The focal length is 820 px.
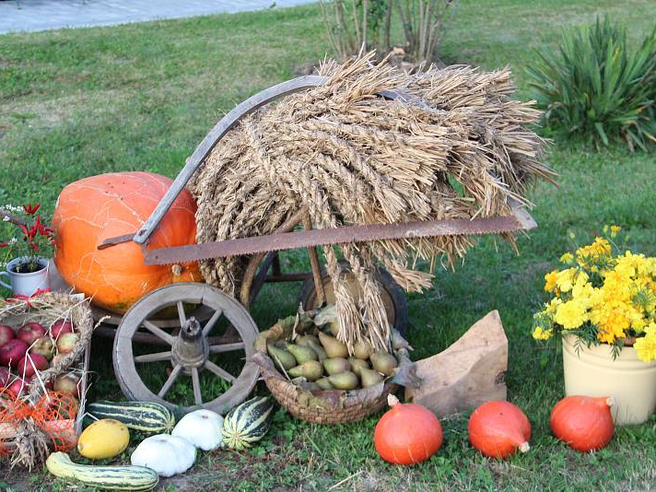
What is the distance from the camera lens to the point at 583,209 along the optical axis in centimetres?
603

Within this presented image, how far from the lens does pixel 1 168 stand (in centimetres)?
701

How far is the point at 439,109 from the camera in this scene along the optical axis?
3414 mm

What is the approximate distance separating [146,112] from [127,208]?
4.74 metres

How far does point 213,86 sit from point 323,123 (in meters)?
5.95

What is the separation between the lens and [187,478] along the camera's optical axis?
10.6ft

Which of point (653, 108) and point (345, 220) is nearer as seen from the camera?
point (345, 220)

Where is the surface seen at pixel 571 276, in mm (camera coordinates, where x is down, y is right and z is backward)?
(134, 1058, -3520)

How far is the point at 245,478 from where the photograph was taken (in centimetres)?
324

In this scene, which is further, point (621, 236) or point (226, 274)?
point (621, 236)

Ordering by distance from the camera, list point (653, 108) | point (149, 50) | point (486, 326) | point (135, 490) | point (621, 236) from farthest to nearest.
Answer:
point (149, 50), point (653, 108), point (621, 236), point (486, 326), point (135, 490)

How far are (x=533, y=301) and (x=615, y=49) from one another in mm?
3449

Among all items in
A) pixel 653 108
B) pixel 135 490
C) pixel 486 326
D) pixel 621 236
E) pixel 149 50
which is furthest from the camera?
pixel 149 50

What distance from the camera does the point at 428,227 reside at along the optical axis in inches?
132

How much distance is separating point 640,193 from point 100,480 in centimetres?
472

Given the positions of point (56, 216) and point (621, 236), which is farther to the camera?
point (621, 236)

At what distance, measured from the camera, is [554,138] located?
7.53 m

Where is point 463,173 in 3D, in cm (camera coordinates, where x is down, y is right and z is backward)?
(-30, 56, -334)

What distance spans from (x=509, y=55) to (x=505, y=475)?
7671 mm

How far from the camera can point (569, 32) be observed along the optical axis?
847 centimetres

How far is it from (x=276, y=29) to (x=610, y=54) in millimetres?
5376

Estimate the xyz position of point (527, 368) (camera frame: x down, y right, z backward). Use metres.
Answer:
(0.60, 0.98, -3.98)

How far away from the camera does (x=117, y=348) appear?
3.67 m
